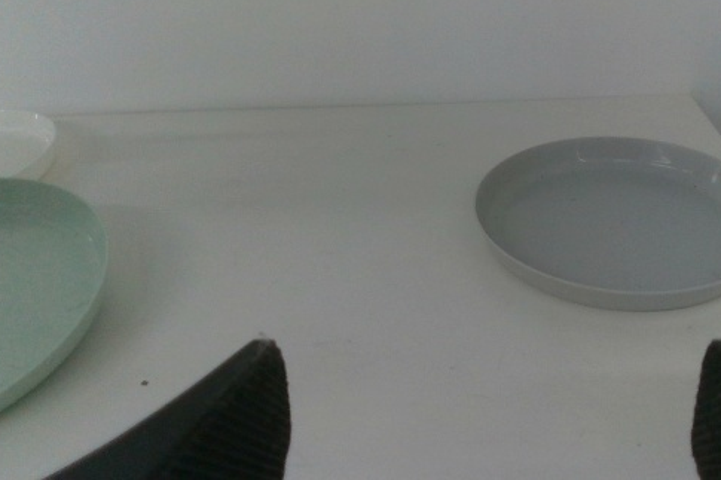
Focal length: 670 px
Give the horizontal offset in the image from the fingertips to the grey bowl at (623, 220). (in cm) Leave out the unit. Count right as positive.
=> +10.1
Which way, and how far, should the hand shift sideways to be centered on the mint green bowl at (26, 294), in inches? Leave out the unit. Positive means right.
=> -10.0
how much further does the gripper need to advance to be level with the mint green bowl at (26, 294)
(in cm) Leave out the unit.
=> 24.6
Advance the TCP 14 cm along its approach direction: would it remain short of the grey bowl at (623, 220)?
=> yes
